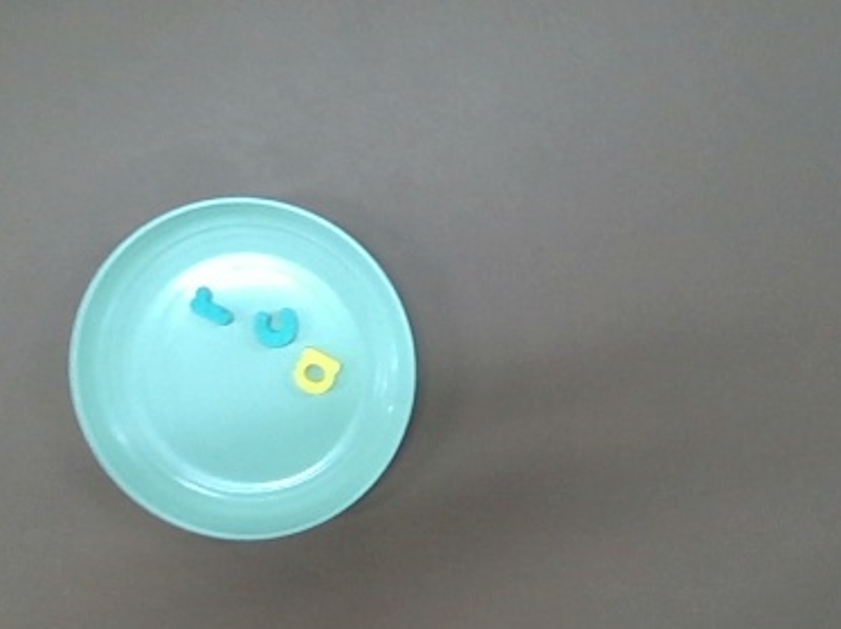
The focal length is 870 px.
(1) In the real world, how wide is the green plate? Measure in inches.
Solution: 8 in
(2) Camera distance of the green plate? Measure in inches.
Solution: 21 in
